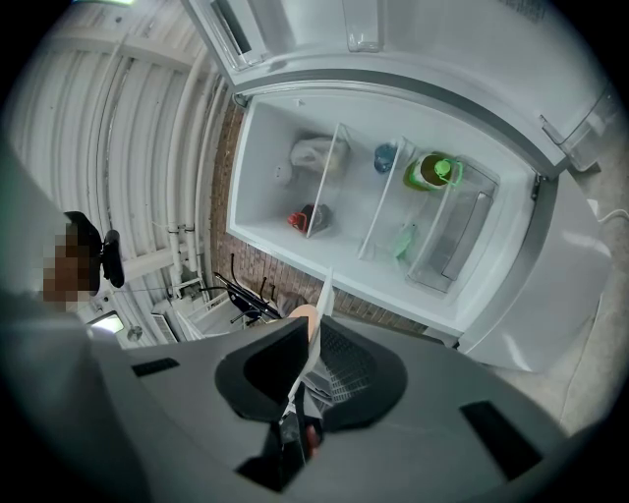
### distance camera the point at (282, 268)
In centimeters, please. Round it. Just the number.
116

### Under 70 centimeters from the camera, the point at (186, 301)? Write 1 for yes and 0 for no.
0

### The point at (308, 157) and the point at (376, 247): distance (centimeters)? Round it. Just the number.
50

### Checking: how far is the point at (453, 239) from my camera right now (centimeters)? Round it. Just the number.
37

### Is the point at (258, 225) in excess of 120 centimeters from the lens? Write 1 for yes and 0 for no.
0

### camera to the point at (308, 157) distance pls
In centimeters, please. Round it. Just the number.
55

